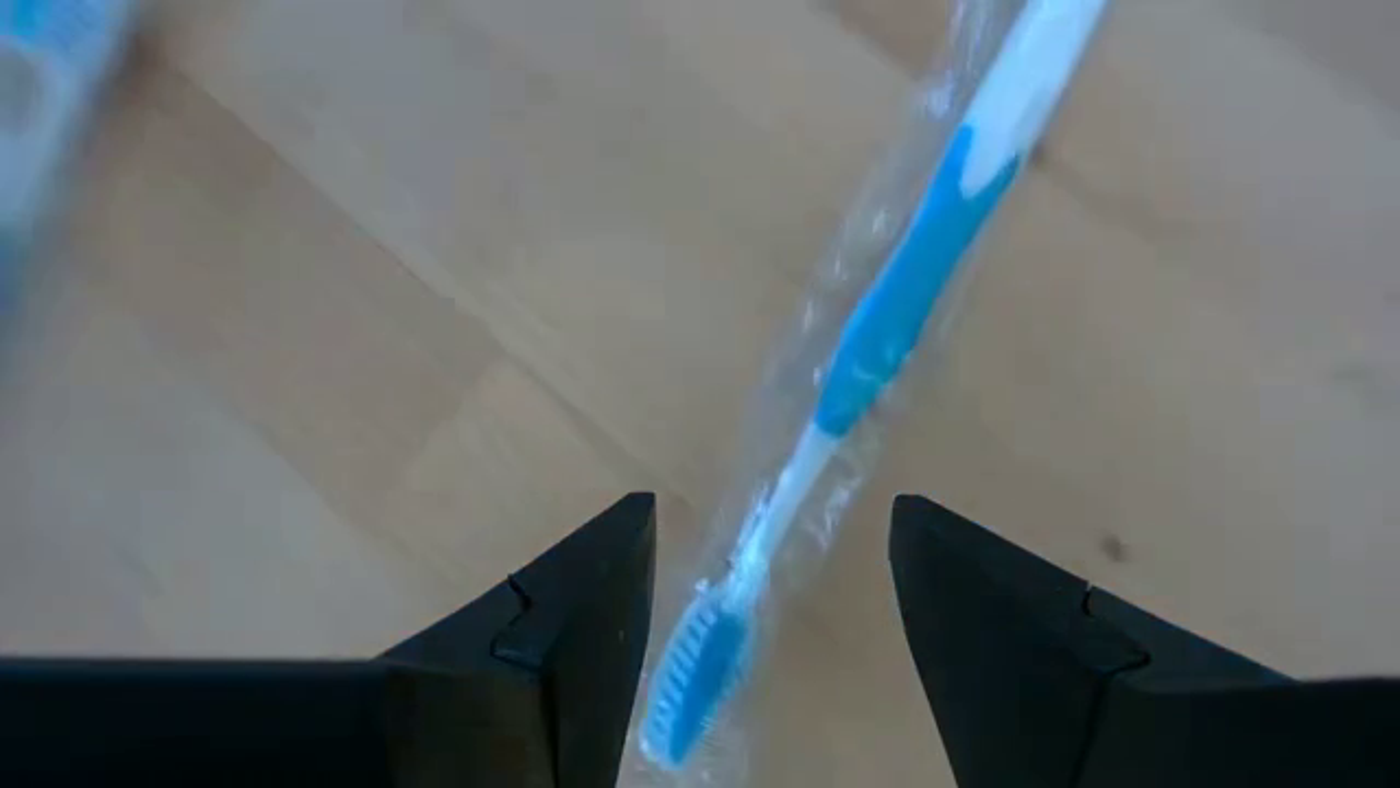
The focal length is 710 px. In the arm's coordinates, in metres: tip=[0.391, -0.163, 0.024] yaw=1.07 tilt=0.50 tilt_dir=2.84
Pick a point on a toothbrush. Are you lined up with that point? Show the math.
Toothbrush: at (703, 666)
Spot straight below the gripper: (775, 521)
Error right in the picture ≈ -0.013 m
Error up in the picture ≈ -0.026 m
Picture right, in the arm's axes = (cos(yaw), sin(yaw)) = (cos(1.07), sin(1.07)) = (0.480, 0.877)
Picture up, in the arm's axes = (-sin(yaw), cos(yaw)) = (-0.877, 0.480)
Move = error right × picture right + error up × picture up = -0.013 × (0.480, 0.877) + (-0.026) × (-0.877, 0.480) = (0.017, -0.024) m
Goal = tip + move = (0.391, -0.163) + (0.017, -0.024) = (0.408, -0.187) m
Distance to move = √(0.017² + (-0.024)²) = 0.029 m
Lined up (within 0.02 m)? 0.029 ≥ 0.02, so no
